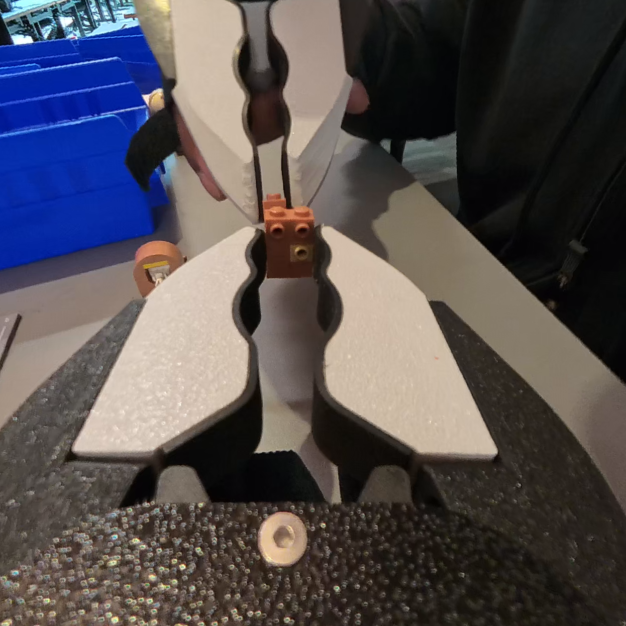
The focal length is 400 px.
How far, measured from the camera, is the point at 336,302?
0.10m

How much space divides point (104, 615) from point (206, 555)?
0.037 feet

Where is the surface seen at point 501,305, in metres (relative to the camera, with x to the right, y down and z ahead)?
(0.112, -0.007, 0.249)

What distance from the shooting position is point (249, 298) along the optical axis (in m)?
0.10

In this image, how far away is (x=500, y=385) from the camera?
0.255 ft

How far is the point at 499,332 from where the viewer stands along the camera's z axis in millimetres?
235

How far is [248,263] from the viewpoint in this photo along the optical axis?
10.6 centimetres

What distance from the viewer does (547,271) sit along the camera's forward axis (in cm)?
25.2

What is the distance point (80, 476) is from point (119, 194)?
27.7 centimetres

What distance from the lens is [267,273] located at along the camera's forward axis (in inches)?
5.39

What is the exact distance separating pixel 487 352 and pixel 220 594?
0.205ft

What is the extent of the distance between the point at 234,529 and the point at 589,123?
0.24 m

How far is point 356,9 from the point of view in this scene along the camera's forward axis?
141 millimetres

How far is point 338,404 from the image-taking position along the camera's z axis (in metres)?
0.07

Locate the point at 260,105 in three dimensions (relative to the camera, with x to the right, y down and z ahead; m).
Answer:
(-0.026, -0.103, 0.183)

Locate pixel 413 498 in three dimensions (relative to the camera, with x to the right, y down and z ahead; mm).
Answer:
(15, 28, 69)
